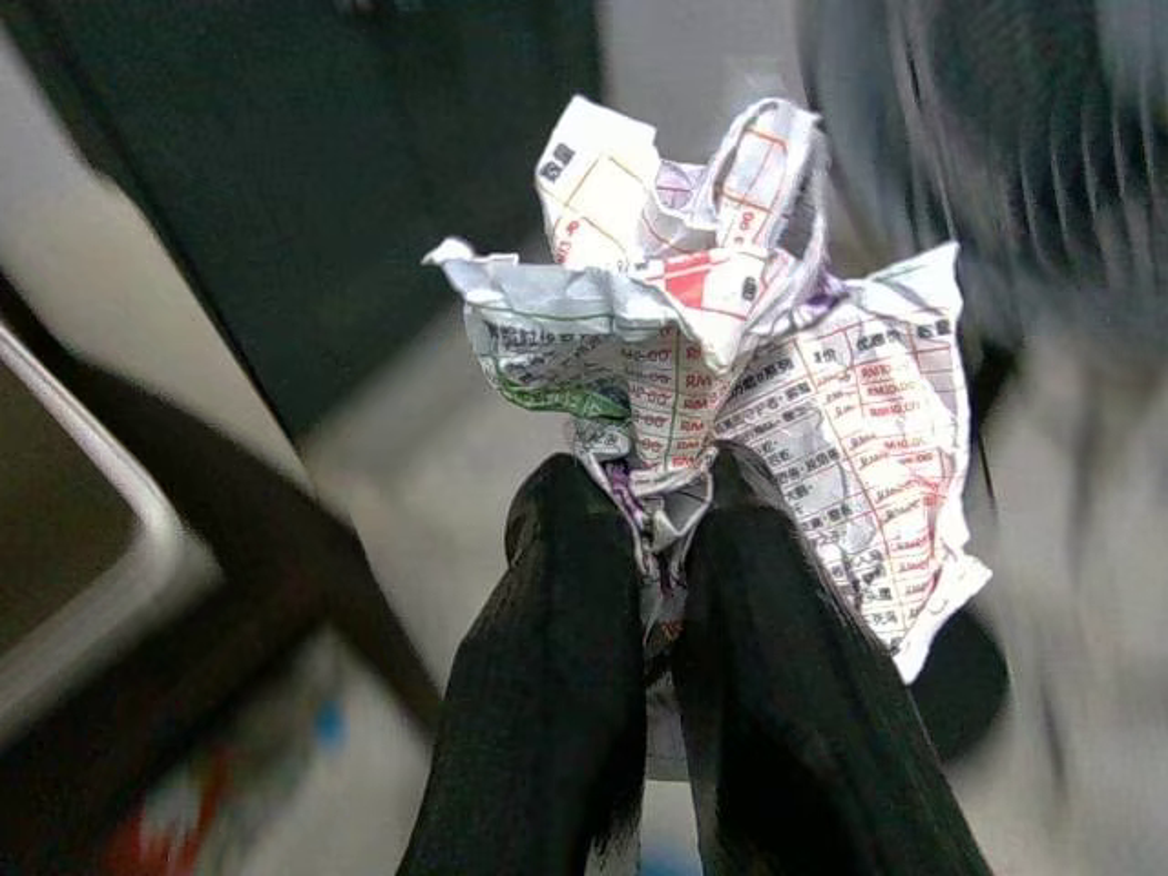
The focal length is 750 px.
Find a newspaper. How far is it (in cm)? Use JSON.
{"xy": [687, 323], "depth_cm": 7.0}
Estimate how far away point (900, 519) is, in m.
0.108
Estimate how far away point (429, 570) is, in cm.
86.0
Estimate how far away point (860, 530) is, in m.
0.106
